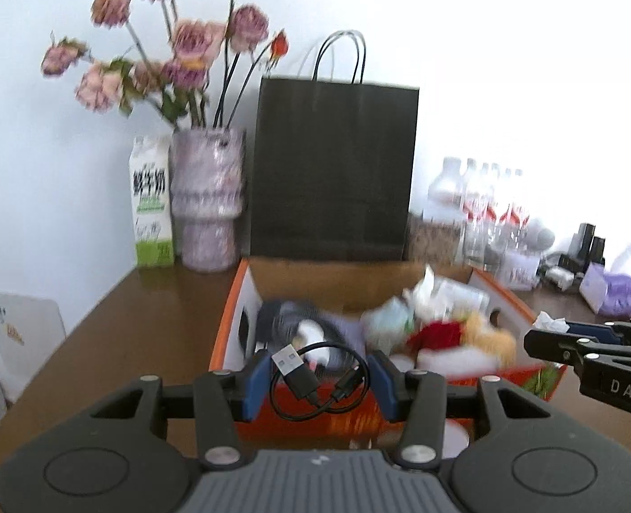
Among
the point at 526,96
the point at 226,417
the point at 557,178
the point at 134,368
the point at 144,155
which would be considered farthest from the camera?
the point at 557,178

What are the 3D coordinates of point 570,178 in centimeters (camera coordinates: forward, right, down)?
(62.7, 61.9, -20.1)

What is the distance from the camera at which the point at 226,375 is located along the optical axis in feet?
0.33

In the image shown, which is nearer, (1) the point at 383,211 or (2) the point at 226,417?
(2) the point at 226,417

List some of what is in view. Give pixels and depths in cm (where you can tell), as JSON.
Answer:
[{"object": "coiled USB cable", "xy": [318, 385]}, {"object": "open orange box", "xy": [230, 329], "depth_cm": 28.5}]

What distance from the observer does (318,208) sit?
53.4cm

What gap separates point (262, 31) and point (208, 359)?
42.4 centimetres

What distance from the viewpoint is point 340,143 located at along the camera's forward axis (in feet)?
1.66

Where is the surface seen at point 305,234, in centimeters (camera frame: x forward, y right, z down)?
(54.6, -1.7, -3.5)

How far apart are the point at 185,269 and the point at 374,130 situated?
0.40 metres

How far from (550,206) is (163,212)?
2.738ft

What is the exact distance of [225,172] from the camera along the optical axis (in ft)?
1.66

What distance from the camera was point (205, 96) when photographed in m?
0.44

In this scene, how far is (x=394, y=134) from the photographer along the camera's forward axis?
48.9cm

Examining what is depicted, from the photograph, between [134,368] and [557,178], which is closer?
[134,368]

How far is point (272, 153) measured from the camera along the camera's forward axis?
50.5 cm

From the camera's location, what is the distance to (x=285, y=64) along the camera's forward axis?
1.786 ft

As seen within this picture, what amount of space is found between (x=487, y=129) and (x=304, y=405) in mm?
640
